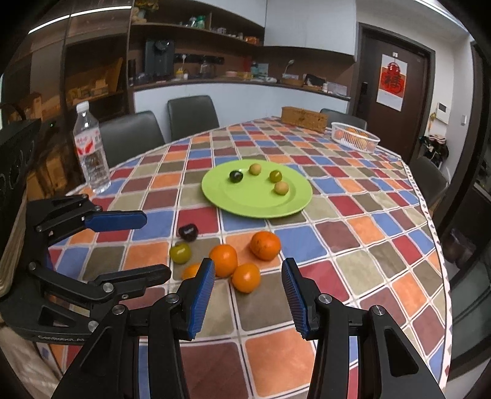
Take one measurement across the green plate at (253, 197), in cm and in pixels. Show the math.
Real span ≈ 21.5 cm
Edge pixels: (202, 180), (310, 197)
Apparent span = √((310 - 202)² + (197 - 180)²) = 109 px
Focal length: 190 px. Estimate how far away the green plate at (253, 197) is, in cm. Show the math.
Distance from the camera = focal length · real span / apparent span = 190 · 21.5 / 109 = 37.5 cm
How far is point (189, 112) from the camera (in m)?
1.068
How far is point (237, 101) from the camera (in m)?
1.487
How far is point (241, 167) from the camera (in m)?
0.437
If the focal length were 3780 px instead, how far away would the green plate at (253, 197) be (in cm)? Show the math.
Distance from the camera = focal length · real span / apparent span = 3780 · 21.5 / 109 = 745.6 cm
